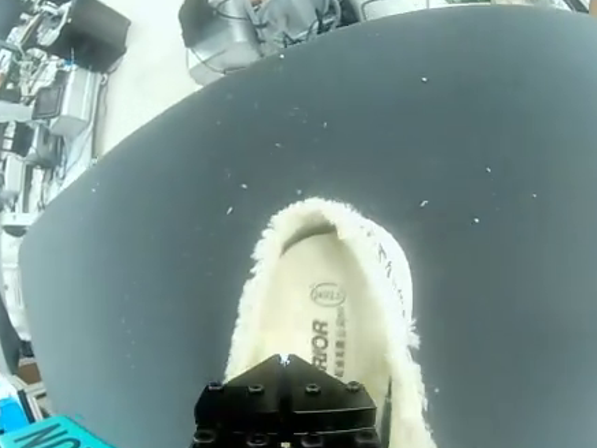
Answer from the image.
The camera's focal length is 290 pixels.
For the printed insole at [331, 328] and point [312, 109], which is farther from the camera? point [312, 109]
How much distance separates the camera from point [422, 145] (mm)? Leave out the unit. 149
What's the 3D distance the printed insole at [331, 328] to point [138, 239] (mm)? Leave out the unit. 179
